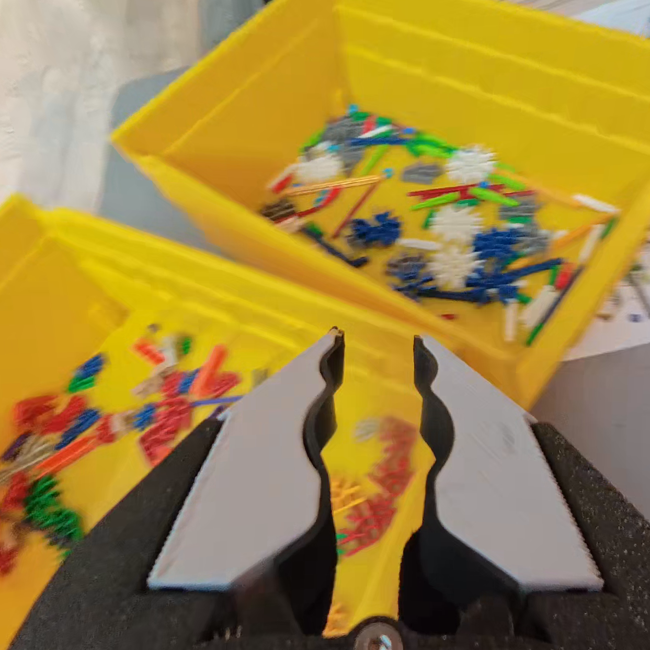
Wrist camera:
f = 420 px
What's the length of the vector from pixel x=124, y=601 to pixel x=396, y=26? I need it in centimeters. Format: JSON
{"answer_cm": 38.8}
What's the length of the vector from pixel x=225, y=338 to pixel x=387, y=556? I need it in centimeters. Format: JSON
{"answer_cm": 17.4}
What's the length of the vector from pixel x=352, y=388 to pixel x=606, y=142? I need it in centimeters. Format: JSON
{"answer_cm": 23.5}
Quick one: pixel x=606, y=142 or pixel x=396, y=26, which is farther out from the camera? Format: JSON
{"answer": "pixel x=396, y=26"}
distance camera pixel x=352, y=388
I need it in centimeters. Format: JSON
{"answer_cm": 26.7}
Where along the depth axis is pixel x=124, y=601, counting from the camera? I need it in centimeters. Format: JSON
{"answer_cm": 6.0}
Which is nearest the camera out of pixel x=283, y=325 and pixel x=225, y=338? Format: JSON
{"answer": "pixel x=283, y=325"}
